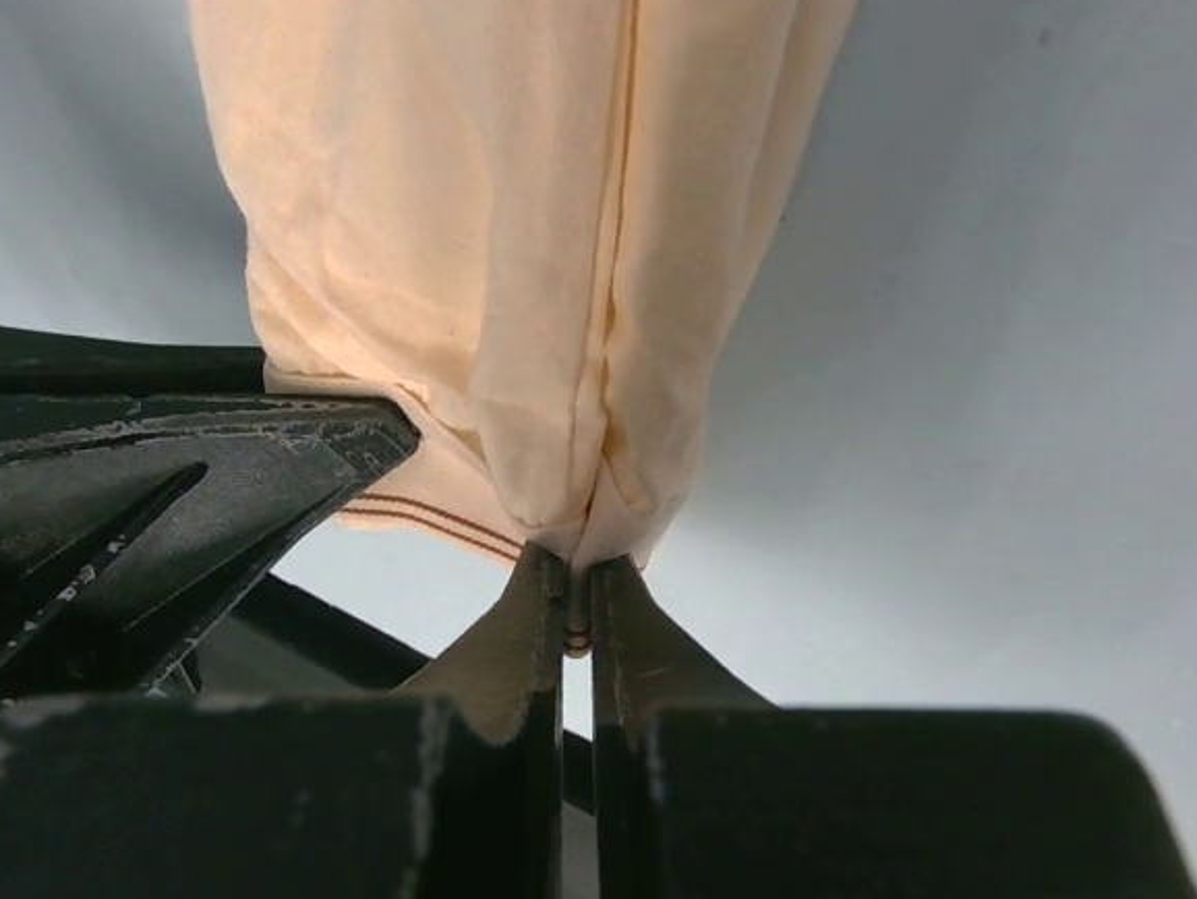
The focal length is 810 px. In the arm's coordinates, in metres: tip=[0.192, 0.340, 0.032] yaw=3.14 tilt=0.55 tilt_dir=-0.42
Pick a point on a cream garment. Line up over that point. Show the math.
Cream garment: at (508, 166)
Where the gripper would land: (623, 498)
Gap right in the picture: about 0.002 m
Gap up in the picture: about 0.076 m
Picture right, in the arm's axes = (cos(yaw), sin(yaw)) = (cos(3.14), sin(3.14)) = (-1.000, 0.002)
Picture up, in the arm's axes = (-sin(yaw), cos(yaw)) = (-0.002, -1.000)
Move = gap right * picture right + gap up * picture up = 0.002 * (-1.000, 0.002) + 0.076 * (-0.002, -1.000) = (-0.002, -0.076) m
New position = tip + move = (0.192, 0.340) + (-0.002, -0.076) = (0.190, 0.264) m
Distance to move = sqrt((-0.002)^2 + (-0.076)^2) = 0.076 m
Lined up already (within 0.02 m)? 0.076 >= 0.02, so no
